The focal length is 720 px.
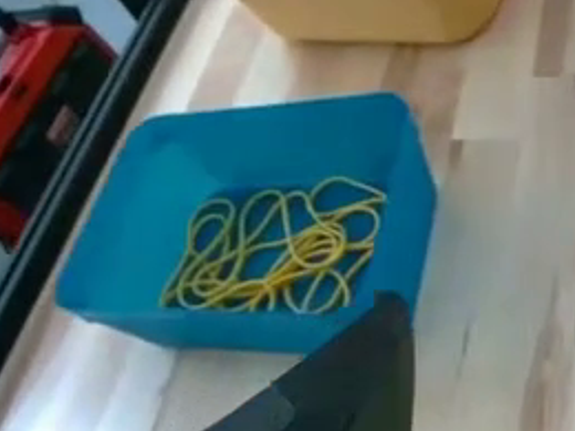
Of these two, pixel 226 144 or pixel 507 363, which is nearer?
pixel 507 363

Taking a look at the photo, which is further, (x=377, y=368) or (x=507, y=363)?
(x=507, y=363)

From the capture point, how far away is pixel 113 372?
453mm

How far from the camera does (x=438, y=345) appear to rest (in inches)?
13.84

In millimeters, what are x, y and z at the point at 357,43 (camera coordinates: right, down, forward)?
(50, -121, 504)

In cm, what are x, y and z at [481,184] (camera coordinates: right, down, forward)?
(10.8, -1.7, 38.9)

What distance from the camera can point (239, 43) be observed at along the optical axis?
1.877 ft

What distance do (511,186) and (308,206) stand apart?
0.12m

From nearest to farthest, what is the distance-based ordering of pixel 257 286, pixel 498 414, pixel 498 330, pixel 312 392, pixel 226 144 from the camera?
pixel 312 392 < pixel 498 414 < pixel 498 330 < pixel 257 286 < pixel 226 144

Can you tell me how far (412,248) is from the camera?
0.36 meters

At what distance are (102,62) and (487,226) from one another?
164.3cm

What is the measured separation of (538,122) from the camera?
1.284 feet

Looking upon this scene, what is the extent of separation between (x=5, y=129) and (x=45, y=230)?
4.102ft

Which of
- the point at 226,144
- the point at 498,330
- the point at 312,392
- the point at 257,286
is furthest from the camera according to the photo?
the point at 226,144

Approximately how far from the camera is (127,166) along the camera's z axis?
0.45 meters

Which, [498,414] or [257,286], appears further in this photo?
[257,286]

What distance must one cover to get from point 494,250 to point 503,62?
0.438 ft

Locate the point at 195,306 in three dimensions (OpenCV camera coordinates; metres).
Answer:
(-0.050, 0.053, 0.442)

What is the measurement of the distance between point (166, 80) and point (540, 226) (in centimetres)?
34.1

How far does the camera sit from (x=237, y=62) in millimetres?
558

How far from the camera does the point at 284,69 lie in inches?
20.81

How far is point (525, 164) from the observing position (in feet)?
1.25

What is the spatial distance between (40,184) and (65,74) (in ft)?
0.86
